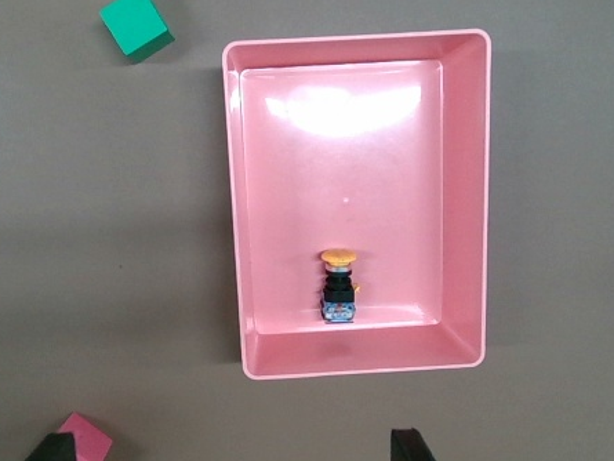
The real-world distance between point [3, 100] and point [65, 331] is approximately 26.7 cm.
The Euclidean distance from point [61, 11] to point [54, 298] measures 31.4 cm.
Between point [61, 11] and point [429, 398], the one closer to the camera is point [61, 11].
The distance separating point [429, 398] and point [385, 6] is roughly 45.0 cm.
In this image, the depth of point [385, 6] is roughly 56.9 cm.
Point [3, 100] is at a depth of 55.2 cm.
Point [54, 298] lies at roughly 59.4 cm from the camera.
